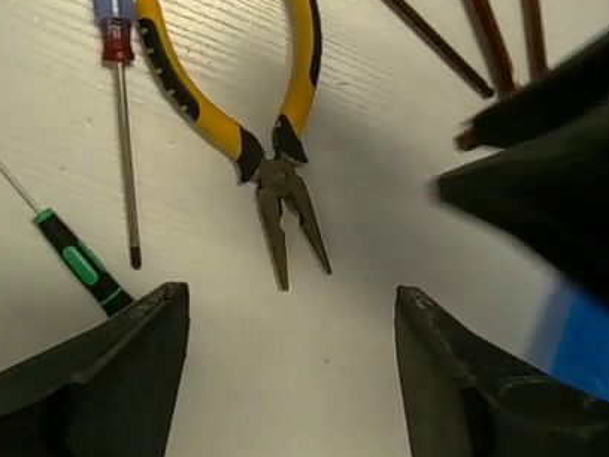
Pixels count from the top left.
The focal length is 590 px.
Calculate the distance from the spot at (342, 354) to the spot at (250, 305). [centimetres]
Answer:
6.2 cm
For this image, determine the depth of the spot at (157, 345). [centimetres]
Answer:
11.9 cm
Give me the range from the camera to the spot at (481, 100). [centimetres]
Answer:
33.6 cm
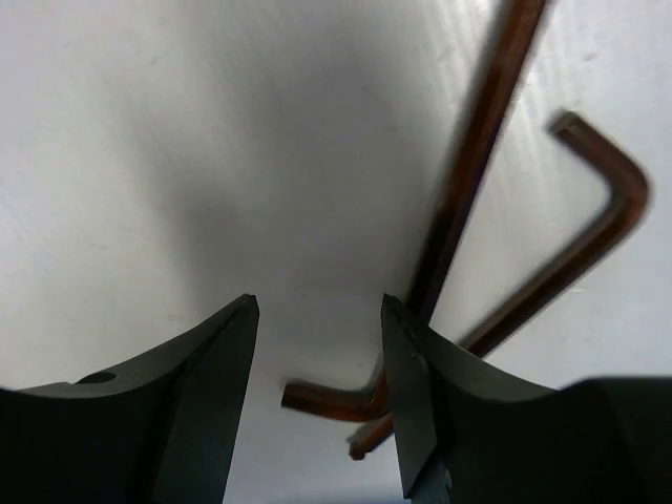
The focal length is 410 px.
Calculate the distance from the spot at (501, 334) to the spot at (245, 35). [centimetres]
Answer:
13.0 cm
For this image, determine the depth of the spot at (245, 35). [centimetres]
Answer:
11.5 cm
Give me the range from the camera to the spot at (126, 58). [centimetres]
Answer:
12.2 cm
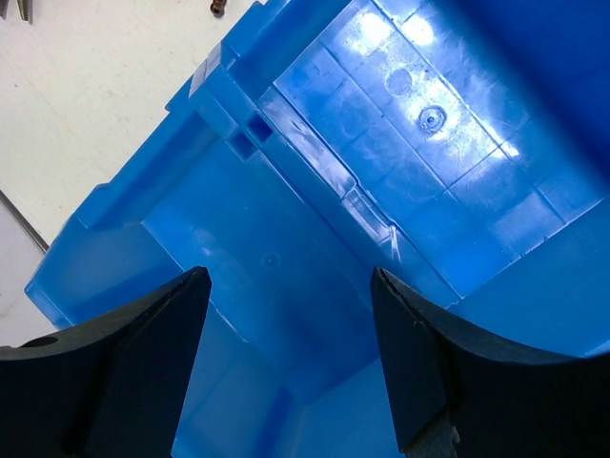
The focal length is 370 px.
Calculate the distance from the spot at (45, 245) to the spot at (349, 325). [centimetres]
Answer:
27.6 cm
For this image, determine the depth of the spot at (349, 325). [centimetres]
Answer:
28.5 cm
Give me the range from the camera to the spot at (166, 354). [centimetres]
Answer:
10.5 cm
